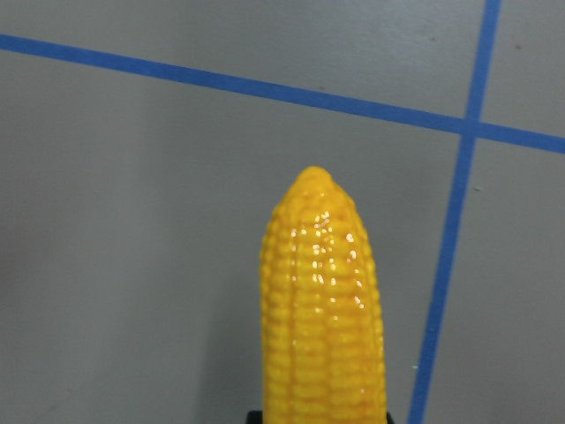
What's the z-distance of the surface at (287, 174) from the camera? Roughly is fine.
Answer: About 27 cm.
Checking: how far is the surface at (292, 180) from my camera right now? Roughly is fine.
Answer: About 27 cm.
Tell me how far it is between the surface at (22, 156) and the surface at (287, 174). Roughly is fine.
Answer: About 18 cm.
